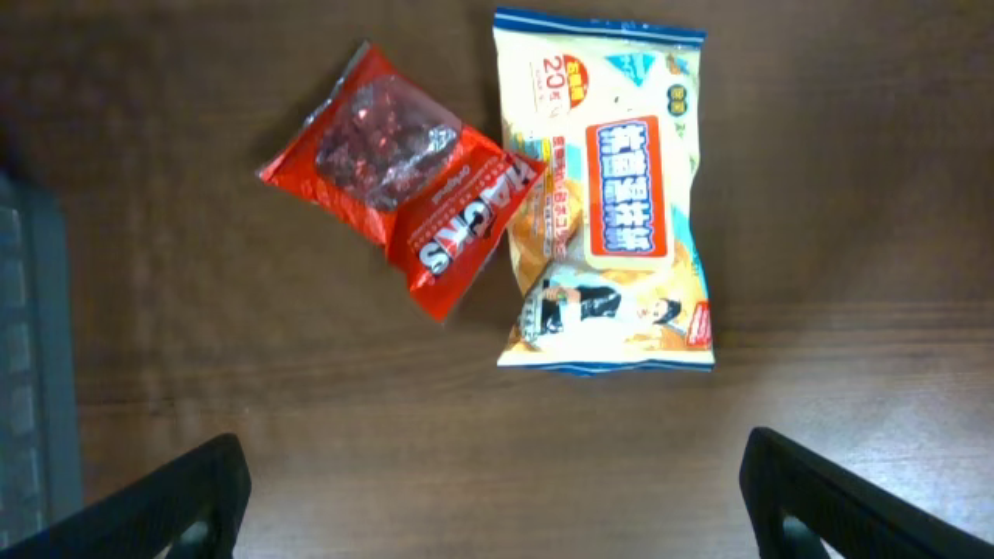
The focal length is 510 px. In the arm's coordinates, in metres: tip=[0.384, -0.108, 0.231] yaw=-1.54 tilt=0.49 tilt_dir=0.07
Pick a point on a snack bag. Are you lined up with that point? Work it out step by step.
Snack bag: at (423, 185)
Going straight down, the gripper lands at: (502, 352)
Offset right in the picture: about -0.050 m
Offset up in the picture: about 0.100 m
Picture right, in the arm's axes = (cos(yaw), sin(yaw)) = (cos(-1.54), sin(-1.54)) = (0.031, -1.000)
Picture up, in the arm's axes = (-sin(yaw), cos(yaw)) = (1.000, 0.031)
Move = offset right * picture right + offset up * picture up = -0.050 * (0.031, -1.000) + 0.100 * (1.000, 0.031) = (0.098, 0.053) m
Goal = tip + move = (0.384, -0.108) + (0.098, 0.053) = (0.482, -0.055) m
Distance to move = sqrt(0.098^2 + 0.053^2) = 0.111 m
Lined up (within 0.02 m)? 0.111 >= 0.02, so no
